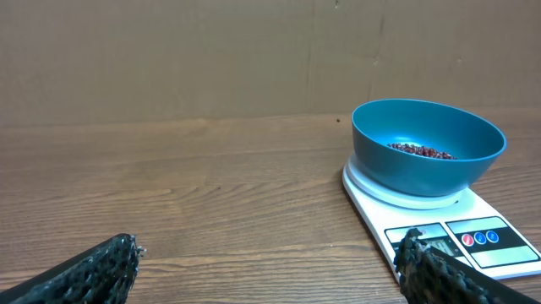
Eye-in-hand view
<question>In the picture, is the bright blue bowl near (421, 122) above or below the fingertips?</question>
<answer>above</answer>
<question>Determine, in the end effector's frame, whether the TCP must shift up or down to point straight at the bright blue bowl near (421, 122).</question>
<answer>down</answer>
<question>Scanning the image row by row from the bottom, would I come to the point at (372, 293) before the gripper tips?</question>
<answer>yes</answer>
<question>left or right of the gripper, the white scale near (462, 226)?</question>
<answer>right</answer>
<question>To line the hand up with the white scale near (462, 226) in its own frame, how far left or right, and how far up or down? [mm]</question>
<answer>right 213 mm, then down 135 mm</answer>
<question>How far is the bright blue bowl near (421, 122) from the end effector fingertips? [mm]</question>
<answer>392 mm</answer>
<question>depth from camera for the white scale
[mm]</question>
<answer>303 mm</answer>
